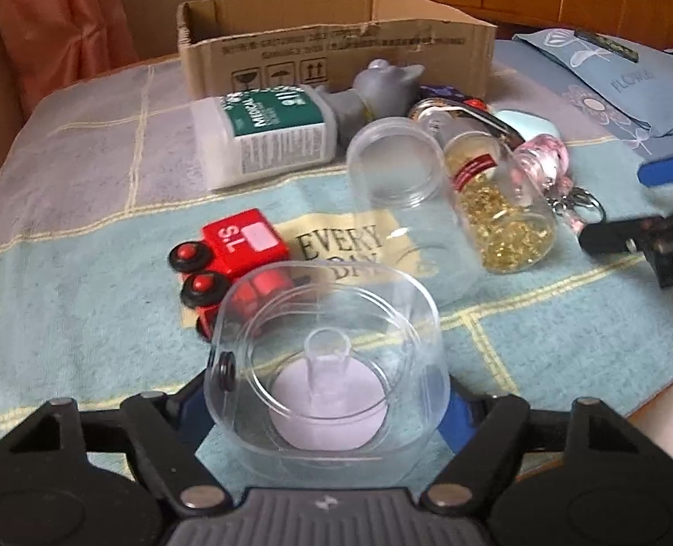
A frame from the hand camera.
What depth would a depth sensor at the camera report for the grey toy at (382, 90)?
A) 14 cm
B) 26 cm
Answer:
B
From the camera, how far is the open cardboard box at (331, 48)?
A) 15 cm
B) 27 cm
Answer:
B
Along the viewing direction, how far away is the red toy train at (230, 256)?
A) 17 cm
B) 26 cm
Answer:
A
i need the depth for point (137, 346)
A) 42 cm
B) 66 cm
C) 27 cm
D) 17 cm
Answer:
D
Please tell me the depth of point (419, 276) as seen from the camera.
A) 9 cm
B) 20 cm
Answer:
B
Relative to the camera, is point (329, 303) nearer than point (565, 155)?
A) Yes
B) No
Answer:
A
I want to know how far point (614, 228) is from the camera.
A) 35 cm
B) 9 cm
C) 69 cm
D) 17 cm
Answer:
D
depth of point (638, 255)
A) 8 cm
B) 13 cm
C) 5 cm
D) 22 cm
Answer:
D
